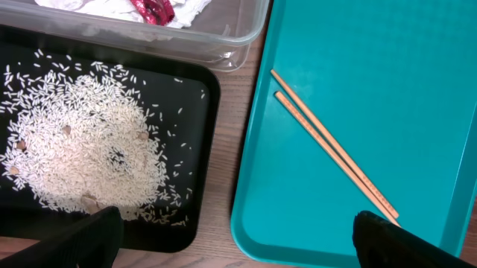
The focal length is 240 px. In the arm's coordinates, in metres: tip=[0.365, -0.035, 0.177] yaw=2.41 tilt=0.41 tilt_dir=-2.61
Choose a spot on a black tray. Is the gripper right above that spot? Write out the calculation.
Black tray: pixel (28, 222)
Spot straight below the gripper: (217, 153)
Offset right in the picture ≈ -0.196 m
Offset up in the picture ≈ -0.070 m
Picture right, in the arm's axes = (cos(yaw), sin(yaw)) = (cos(2.41), sin(2.41)) = (-0.744, 0.668)
Picture up, in the arm's axes = (-sin(yaw), cos(yaw)) = (-0.668, -0.744)
Move = offset right × picture right + offset up × picture up = -0.196 × (-0.744, 0.668) + (-0.070) × (-0.668, -0.744) = (0.193, -0.079) m
Goal = tip + move = (0.365, -0.035) + (0.193, -0.079) = (0.558, -0.114) m
Distance to move = √(0.193² + (-0.079)²) = 0.209 m
Lined up (within 0.02 m)? 0.209 ≥ 0.02, so no
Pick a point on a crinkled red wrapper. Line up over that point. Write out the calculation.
Crinkled red wrapper: pixel (153, 10)
Spot straight below the gripper: (217, 153)
Offset right in the picture ≈ -0.062 m
Offset up in the picture ≈ 0.139 m
Picture right, in the arm's axes = (cos(yaw), sin(yaw)) = (cos(2.41), sin(2.41)) = (-0.744, 0.668)
Picture up, in the arm's axes = (-sin(yaw), cos(yaw)) = (-0.668, -0.744)
Move = offset right × picture right + offset up × picture up = -0.062 × (-0.744, 0.668) + 0.139 × (-0.668, -0.744) = (-0.047, -0.145) m
Goal = tip + move = (0.365, -0.035) + (-0.047, -0.145) = (0.318, -0.180) m
Distance to move = √((-0.047)² + (-0.145)²) = 0.152 m
Already lined up (within 0.02 m)? 0.152 ≥ 0.02, so no
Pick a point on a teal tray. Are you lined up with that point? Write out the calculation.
Teal tray: pixel (373, 58)
Spot straight below the gripper: (217, 153)
Offset right in the picture ≈ 0.187 m
Offset up in the picture ≈ 0.114 m
Picture right, in the arm's axes = (cos(yaw), sin(yaw)) = (cos(2.41), sin(2.41)) = (-0.744, 0.668)
Picture up, in the arm's axes = (-sin(yaw), cos(yaw)) = (-0.668, -0.744)
Move = offset right × picture right + offset up × picture up = 0.187 × (-0.744, 0.668) + 0.114 × (-0.668, -0.744) = (-0.215, 0.040) m
Goal = tip + move = (0.365, -0.035) + (-0.215, 0.040) = (0.150, 0.005) m
Distance to move = √((-0.215)² + 0.040²) = 0.219 m
Lined up (within 0.02 m)? 0.219 ≥ 0.02, so no
